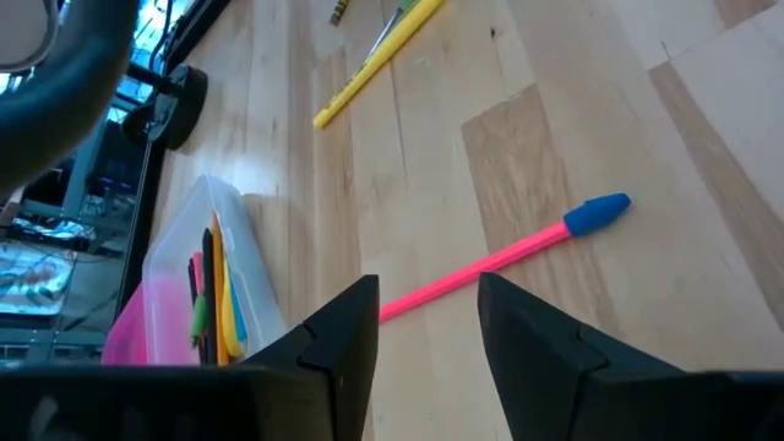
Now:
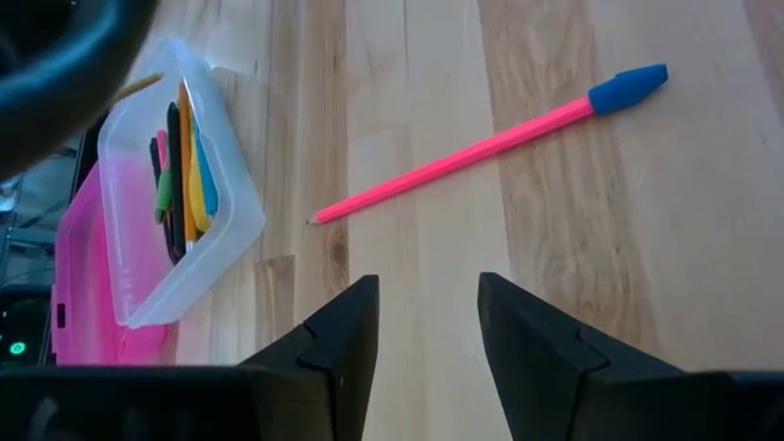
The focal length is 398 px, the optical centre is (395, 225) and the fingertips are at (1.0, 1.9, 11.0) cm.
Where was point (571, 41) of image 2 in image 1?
[544, 170]
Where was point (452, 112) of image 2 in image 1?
[450, 232]
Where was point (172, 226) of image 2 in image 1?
[206, 348]
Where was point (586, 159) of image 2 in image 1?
[572, 276]
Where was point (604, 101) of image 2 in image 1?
[578, 225]
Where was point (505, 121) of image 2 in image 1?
[497, 241]
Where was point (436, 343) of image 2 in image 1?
out of view
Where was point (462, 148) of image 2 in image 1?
[463, 266]
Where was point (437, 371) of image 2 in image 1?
out of view
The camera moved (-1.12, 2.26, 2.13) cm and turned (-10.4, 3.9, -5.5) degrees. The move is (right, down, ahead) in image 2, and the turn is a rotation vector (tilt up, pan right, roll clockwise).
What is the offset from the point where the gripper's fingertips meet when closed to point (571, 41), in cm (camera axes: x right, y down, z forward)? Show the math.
In image 1: (544, 170)
Lens distortion: small
With the camera's turn undone = (544, 170) rotated by (10.4, -3.9, 5.5) degrees = (527, 110)
Disparity in y = 110 - 41 = 69 px
Pixels from centre = 110 - 225 = -115 px
Depth = (focal length × move down - pixels from centre × move ahead) / disparity = (398 × 2.26 - (-115) × 2.13) / 69 = (899.48 - (-244.95)) / 69 = 1144.43 / 69 = 16.6 cm
Right of the camera = (x - centre x) × depth / focal length = (571 - 395) × 16.6 / 398 = 7.3 cm
Down from the camera = (y - centre y) × depth / focal length = (41 - 225) × 16.6 / 398 = -7.7 cm
From the fingertips = (right, down, depth) - fingertips = (7.3, -7.7, 16.6) - (1.0, 1.9, 11.0) = (6.3, -9.6, 5.6) cm
Would closing now pinch that exact spot? no
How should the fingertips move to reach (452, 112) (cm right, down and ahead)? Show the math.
In image 1: (450, 232)
Lens distortion: small
With the camera's turn undone = (450, 232) rotated by (10.4, -3.9, 5.5) degrees = (426, 163)
Disparity in y = 163 - 112 = 51 px
Pixels from centre = 163 - 225 = -62 px
Depth = (focal length × move down - pixels from centre × move ahead) / disparity = (398 × 2.26 - (-62) × 2.13) / 51 = (899.48 - (-132.06)) / 51 = 1031.54 / 51 = 20.2 cm
Right of the camera = (x - centre x) × depth / focal length = (452 - 395) × 20.2 / 398 = 2.9 cm
Down from the camera = (y - centre y) × depth / focal length = (112 - 225) × 20.2 / 398 = -5.7 cm
From the fingertips = (right, down, depth) - fingertips = (2.9, -5.7, 20.2) - (1.0, 1.9, 11.0) = (1.9, -7.6, 9.2) cm
Would closing now pinch that exact spot? no
